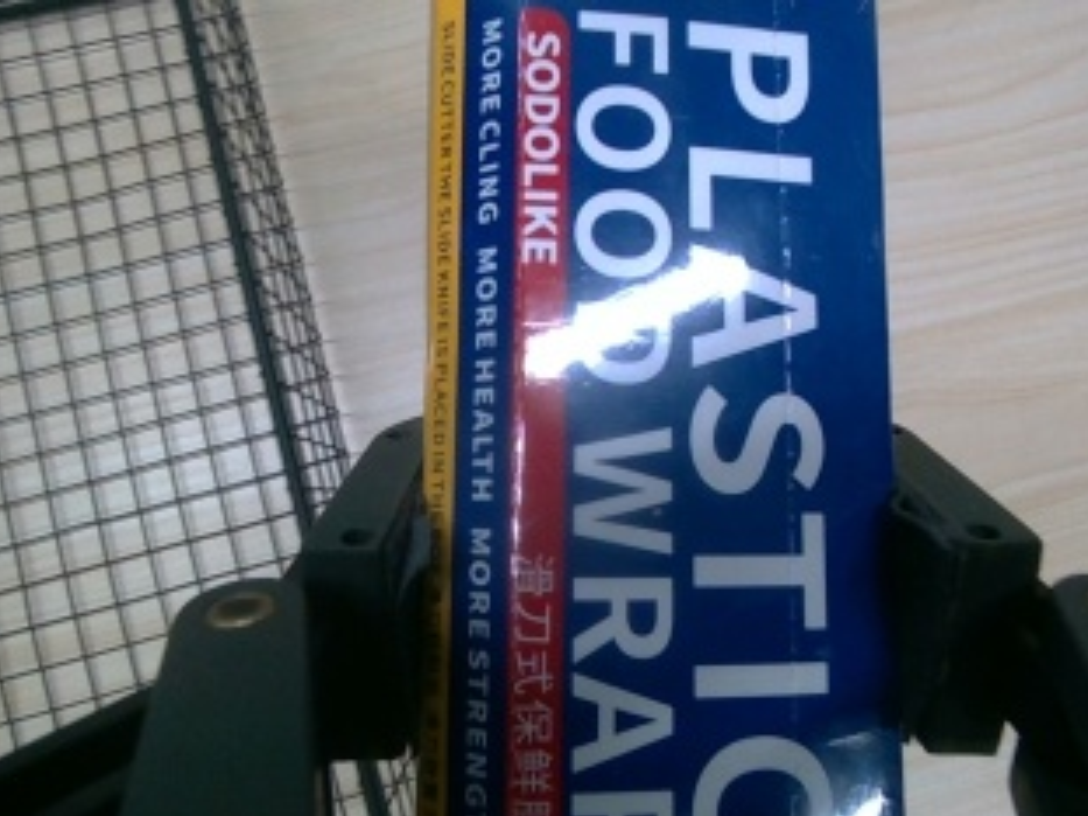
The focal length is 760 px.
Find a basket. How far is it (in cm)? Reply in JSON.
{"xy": [85, 453], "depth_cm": 24.0}
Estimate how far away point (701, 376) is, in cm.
8.2
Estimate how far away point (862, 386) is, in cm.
8.4
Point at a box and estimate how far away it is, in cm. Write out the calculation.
Position in the image: (659, 464)
Opposite edges: (428, 420), (890, 420)
Span in pixels = 890 - 428 = 462 px
True span ≈ 5.1 cm
Distance = focal length × true span / span in pixels = 760 × 5.1 / 462 = 8.4 cm
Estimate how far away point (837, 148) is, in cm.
8.8
